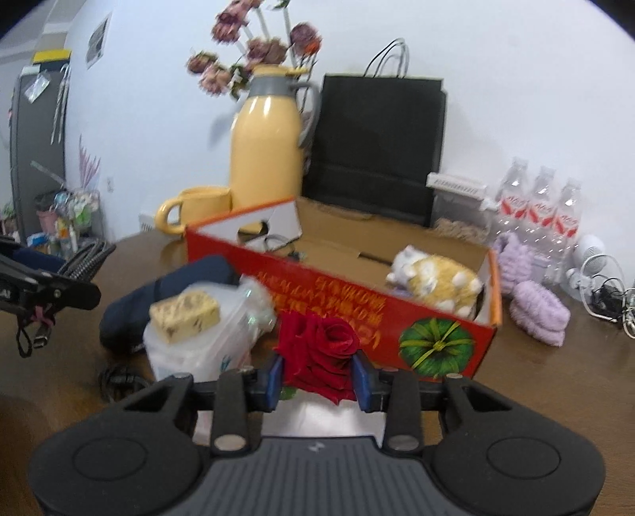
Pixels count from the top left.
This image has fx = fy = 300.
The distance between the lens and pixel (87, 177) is 141.1 centimeters.
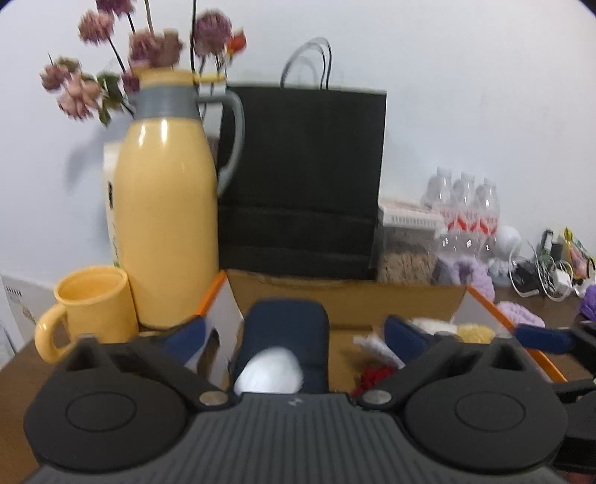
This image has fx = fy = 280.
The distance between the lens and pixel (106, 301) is 23.0 centimeters.
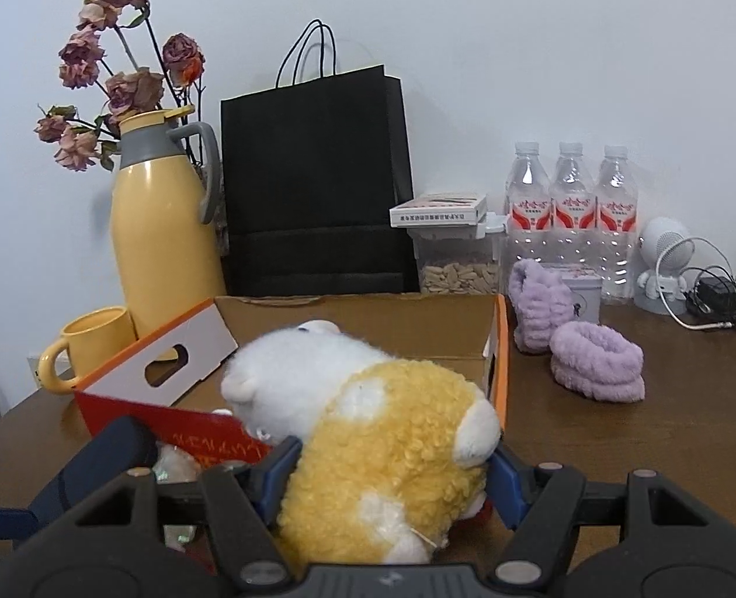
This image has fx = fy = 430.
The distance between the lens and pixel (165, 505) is 8.4 centimeters.
